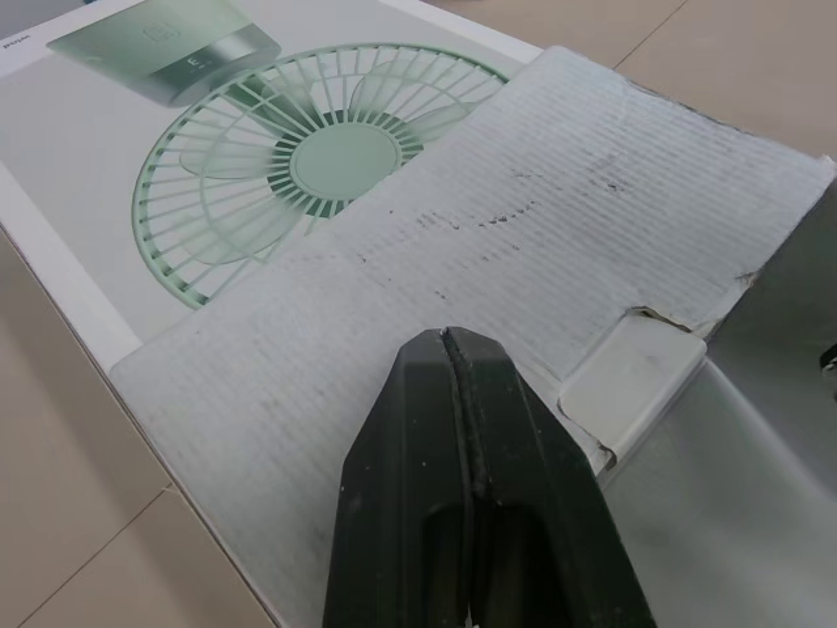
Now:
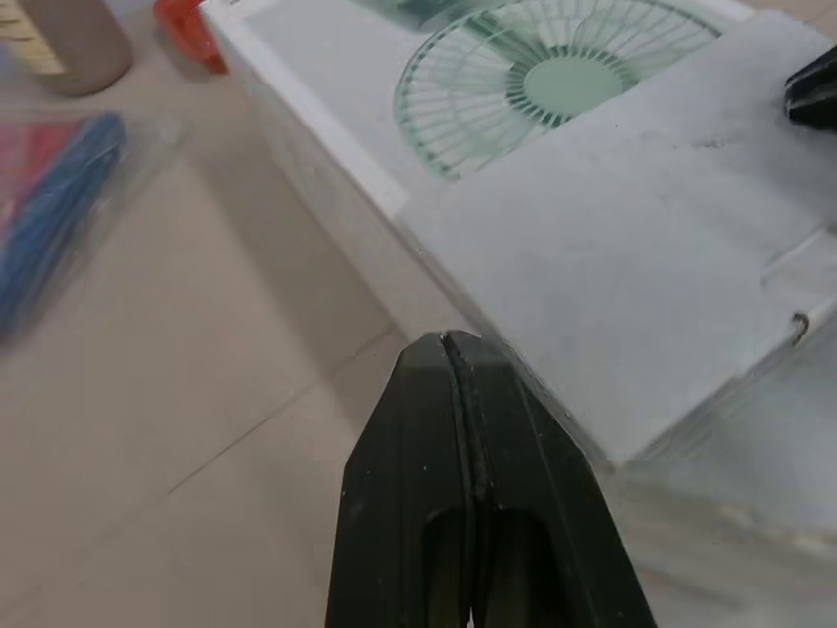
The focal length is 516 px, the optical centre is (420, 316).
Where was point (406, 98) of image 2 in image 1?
[147, 191]
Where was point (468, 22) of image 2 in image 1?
[232, 89]
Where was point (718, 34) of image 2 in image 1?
[505, 81]
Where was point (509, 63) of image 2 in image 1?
[275, 137]
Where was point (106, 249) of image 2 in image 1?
out of view
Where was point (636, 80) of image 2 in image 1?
[419, 145]
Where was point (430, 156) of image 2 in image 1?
[168, 270]
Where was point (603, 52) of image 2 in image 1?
[383, 115]
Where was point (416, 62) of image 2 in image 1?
[164, 143]
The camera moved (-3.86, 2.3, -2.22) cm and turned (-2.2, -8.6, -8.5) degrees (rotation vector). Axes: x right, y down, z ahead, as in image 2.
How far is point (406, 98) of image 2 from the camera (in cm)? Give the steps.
In image 1: (147, 191)
Lens distortion: small
Without the rotation = (147, 191) rotated by (2.2, 8.6, 8.5) degrees = (258, 147)
Disparity in x = 258 - 406 = -148 px
Pixels from centre = 258 - 420 = -162 px
Depth = (focal length * move right - pixels from centre * move ahead) / disparity = (516 * (-3.86) - (-162) * (-2.22)) / (-148) = (-1991.76 - 359.64) / (-148) = -2351.4 / (-148) = 15.9 cm
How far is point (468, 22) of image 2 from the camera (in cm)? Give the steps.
In image 1: (232, 89)
Lens distortion: small
Without the rotation = (232, 89) rotated by (2.2, 8.6, 8.5) degrees = (349, 55)
Disparity in x = 349 - 468 = -119 px
Pixels from centre = 349 - 420 = -71 px
Depth = (focal length * move right - pixels from centre * move ahead) / disparity = (516 * (-3.86) - (-71) * (-2.22)) / (-119) = (-1991.76 - 157.62) / (-119) = -2149.38 / (-119) = 18.1 cm
